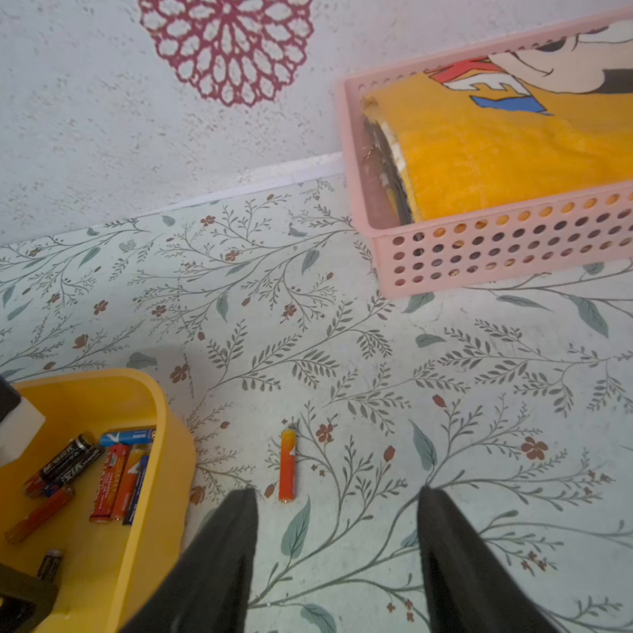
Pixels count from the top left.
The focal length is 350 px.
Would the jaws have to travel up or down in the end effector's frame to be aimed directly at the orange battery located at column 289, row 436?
down

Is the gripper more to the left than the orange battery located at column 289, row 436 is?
no

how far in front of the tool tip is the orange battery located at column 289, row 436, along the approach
12.7 cm

